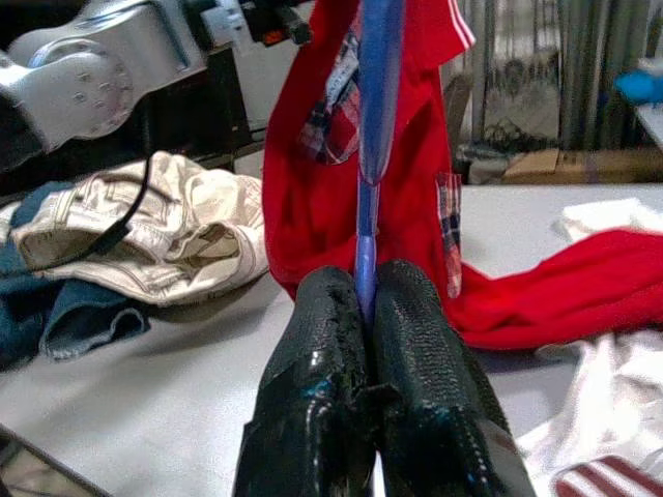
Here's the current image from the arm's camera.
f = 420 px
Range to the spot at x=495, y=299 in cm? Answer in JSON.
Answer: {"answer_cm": 37}
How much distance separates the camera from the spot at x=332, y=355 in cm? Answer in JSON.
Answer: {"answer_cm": 6}
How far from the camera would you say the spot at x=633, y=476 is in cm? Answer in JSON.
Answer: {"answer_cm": 21}
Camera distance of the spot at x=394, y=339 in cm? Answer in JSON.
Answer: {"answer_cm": 7}
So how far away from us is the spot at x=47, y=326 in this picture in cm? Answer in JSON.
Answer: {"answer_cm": 44}
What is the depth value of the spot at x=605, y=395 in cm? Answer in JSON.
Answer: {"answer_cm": 26}
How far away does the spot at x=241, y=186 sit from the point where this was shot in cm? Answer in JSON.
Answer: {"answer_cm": 71}
